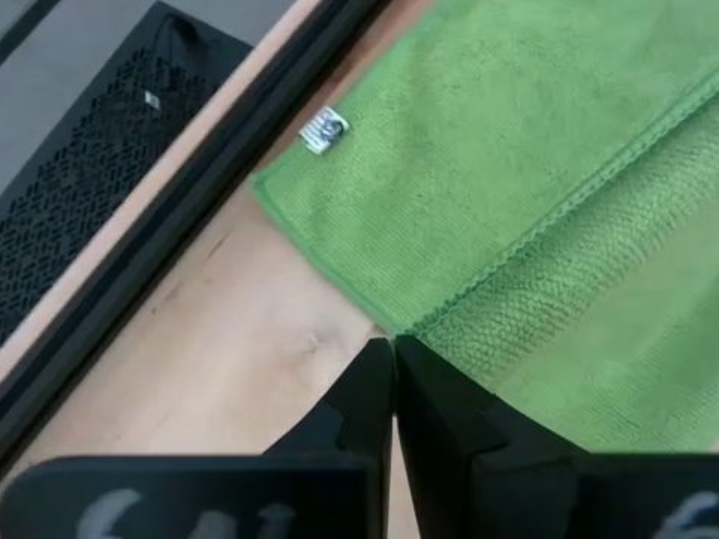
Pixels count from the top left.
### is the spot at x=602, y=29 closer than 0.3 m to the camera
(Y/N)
Y

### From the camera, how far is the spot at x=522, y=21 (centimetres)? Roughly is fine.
Approximately 24 cm

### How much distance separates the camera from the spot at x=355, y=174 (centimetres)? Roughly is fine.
Approximately 23 cm

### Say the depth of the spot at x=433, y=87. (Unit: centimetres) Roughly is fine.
Approximately 24 cm

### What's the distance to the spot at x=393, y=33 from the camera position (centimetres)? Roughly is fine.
Approximately 25 cm

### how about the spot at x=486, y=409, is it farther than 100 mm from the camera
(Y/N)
N

